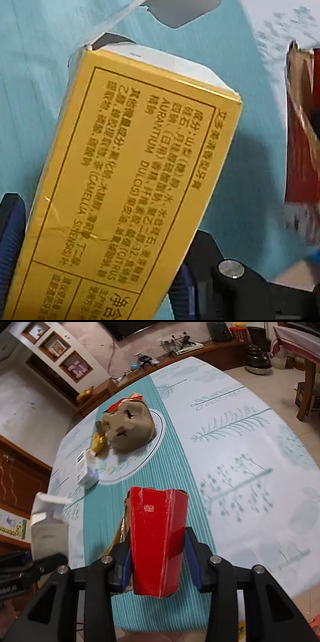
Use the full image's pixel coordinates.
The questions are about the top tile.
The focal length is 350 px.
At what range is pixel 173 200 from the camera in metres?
0.084

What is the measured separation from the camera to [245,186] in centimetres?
24.4

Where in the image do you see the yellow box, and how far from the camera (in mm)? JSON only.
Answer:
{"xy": [119, 225], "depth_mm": 83}

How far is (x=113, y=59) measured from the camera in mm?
77

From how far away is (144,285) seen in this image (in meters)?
0.086

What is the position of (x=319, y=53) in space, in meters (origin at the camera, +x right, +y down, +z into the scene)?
(0.087, -0.052, 0.166)

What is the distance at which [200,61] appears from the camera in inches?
9.29

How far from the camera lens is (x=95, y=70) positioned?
0.077 meters

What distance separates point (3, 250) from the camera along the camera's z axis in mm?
84

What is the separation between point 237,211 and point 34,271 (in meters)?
0.180

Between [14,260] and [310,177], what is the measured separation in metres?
0.147

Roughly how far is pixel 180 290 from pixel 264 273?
0.606 feet

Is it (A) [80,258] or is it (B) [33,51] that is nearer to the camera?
(A) [80,258]

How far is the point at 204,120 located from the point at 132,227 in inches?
1.20

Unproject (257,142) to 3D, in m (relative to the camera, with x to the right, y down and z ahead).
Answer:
(0.072, -0.011, 0.251)

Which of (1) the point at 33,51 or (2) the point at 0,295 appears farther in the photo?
(1) the point at 33,51

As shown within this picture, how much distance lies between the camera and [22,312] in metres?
0.083
